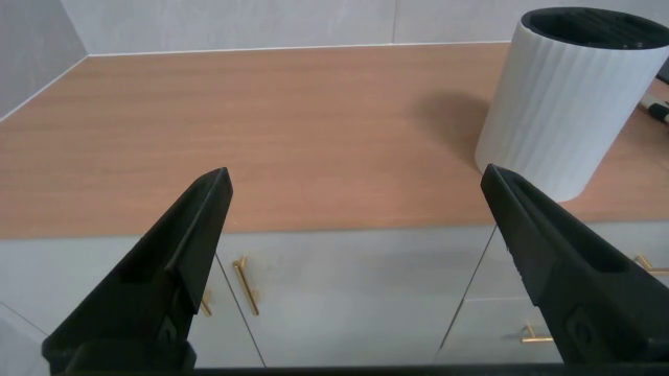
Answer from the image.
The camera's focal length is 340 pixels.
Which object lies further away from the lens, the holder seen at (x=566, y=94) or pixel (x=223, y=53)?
pixel (x=223, y=53)
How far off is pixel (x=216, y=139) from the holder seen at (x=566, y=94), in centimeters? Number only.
49.5
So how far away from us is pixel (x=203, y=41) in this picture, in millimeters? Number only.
863
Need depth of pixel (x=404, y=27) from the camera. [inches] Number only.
34.1
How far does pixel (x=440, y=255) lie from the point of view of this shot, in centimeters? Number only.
51.5
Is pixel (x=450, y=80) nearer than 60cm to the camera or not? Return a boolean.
False
